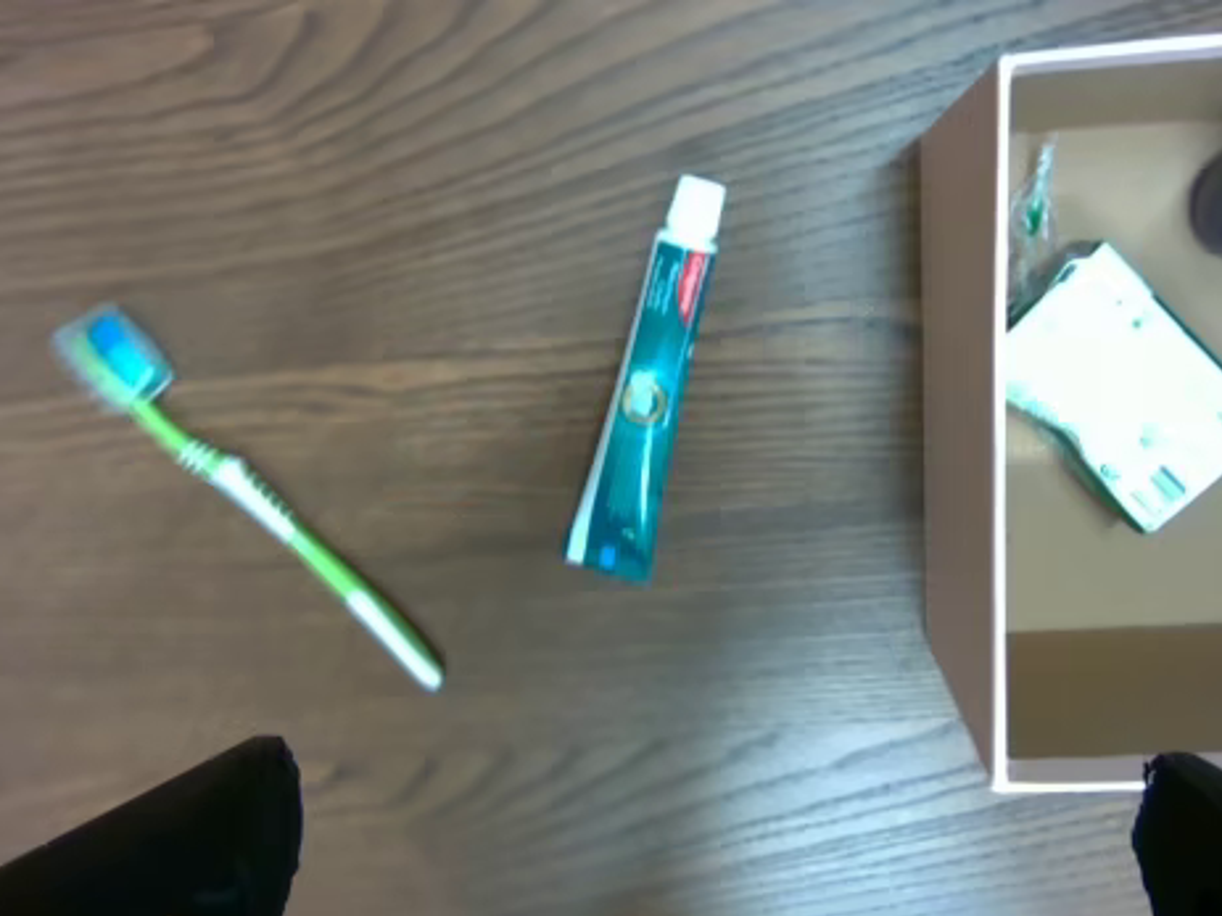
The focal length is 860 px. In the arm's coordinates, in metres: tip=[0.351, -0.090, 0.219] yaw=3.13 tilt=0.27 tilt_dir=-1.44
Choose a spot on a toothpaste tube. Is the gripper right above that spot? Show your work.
Toothpaste tube: pixel (611, 537)
Going straight down, the gripper lands at: (744, 452)
Error right in the image ≈ -0.049 m
Error up in the image ≈ -0.031 m
Image right, in the arm's axes = (cos(yaw), sin(yaw)) = (cos(3.13), sin(3.13)) = (-1.000, 0.012)
Image up, in the arm's axes = (-sin(yaw), cos(yaw)) = (-0.012, -1.000)
Move = error right * image right + error up * image up = -0.049 * (-1.000, 0.012) + (-0.031) * (-0.012, -1.000) = (0.049, 0.030) m
Target = tip + move = (0.351, -0.090) + (0.049, 0.030) = (0.400, -0.060) m
Distance to move = sqrt(0.049^2 + 0.030^2) = 0.057 m
Lined up (within 0.02 m)? 0.057 >= 0.02, so no
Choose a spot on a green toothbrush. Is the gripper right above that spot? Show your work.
Green toothbrush: pixel (106, 352)
Going straight down, the gripper lands at: (744, 452)
Error right in the image ≈ -0.233 m
Error up in the image ≈ 0.034 m
Image right, in the arm's axes = (cos(yaw), sin(yaw)) = (cos(3.13), sin(3.13)) = (-1.000, 0.012)
Image up, in the arm's axes = (-sin(yaw), cos(yaw)) = (-0.012, -1.000)
Move = error right * image right + error up * image up = -0.233 * (-1.000, 0.012) + 0.034 * (-0.012, -1.000) = (0.233, -0.037) m
Target = tip + move = (0.351, -0.090) + (0.233, -0.037) = (0.584, -0.127) m
Distance to move = sqrt(0.233^2 + (-0.037)^2) = 0.236 m
Lined up (within 0.02 m)? 0.236 >= 0.02, so no
